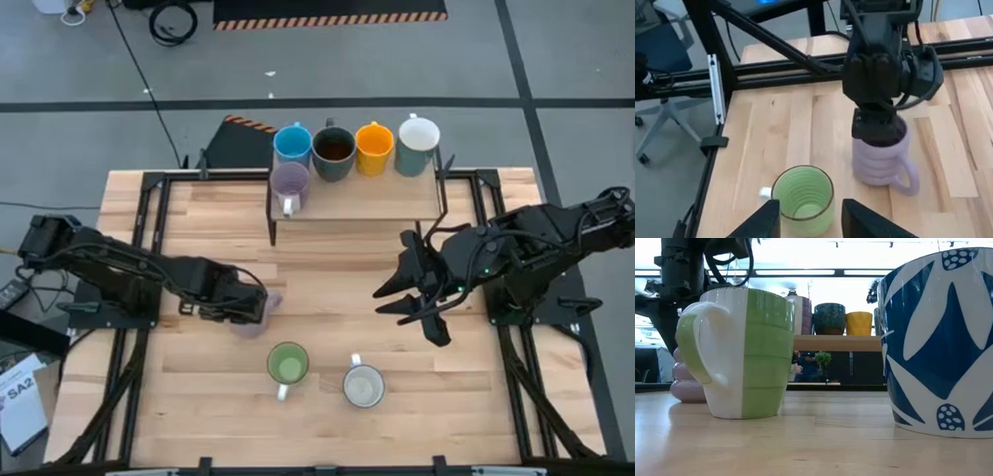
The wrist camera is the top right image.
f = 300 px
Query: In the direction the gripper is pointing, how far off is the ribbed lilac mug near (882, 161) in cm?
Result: 32.6 centimeters
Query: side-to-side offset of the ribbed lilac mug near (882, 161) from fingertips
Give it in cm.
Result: right: 13.5 centimeters
